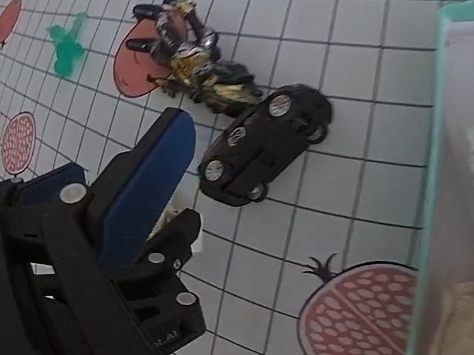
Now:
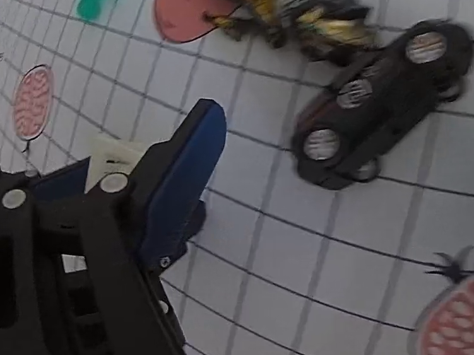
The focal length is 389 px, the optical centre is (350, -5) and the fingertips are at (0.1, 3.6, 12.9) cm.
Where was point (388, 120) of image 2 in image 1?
[260, 156]
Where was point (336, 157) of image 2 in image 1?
[222, 180]
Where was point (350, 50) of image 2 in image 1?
[241, 106]
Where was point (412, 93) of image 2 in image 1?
[278, 136]
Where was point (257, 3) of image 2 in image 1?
[179, 70]
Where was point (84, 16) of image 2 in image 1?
[59, 73]
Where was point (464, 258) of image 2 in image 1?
[329, 263]
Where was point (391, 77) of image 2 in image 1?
[260, 125]
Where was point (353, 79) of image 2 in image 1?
[238, 126]
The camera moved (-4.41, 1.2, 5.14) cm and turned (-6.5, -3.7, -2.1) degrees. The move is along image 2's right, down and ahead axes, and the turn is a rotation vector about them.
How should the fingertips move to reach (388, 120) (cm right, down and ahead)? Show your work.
Same point in image 1: (260, 156)
Lens distortion: too large to triangulate
Estimated depth: about 11.9 cm
Right of the camera: about 1.2 cm
Down from the camera: about 4.0 cm
Offset = (right, down, depth) - fingertips = (1.2, 4.0, 11.9) - (0.1, 3.6, 12.9) = (1.1, 0.4, -1.0) cm
Would the fingertips close on that exact spot? yes
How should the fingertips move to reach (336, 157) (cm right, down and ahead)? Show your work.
Same point in image 1: (222, 180)
Lens distortion: too large to triangulate
Estimated depth: about 11.0 cm
Right of the camera: about -0.4 cm
Down from the camera: about 4.9 cm
Offset = (right, down, depth) - fingertips = (-0.4, 4.9, 11.0) - (0.1, 3.6, 12.9) = (-0.5, 1.3, -1.9) cm
Would the fingertips close on that exact spot? yes
